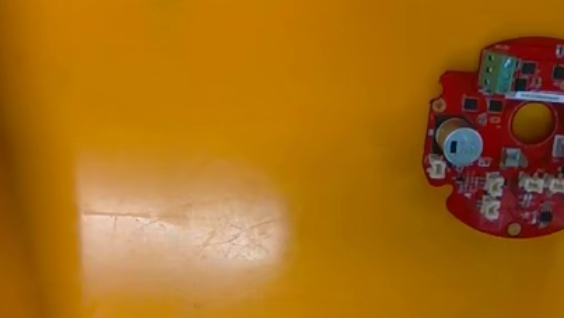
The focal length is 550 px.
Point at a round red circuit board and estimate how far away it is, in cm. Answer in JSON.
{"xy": [510, 185], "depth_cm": 24.1}
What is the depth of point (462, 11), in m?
0.23
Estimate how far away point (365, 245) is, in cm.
27.1
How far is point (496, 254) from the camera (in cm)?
27.2
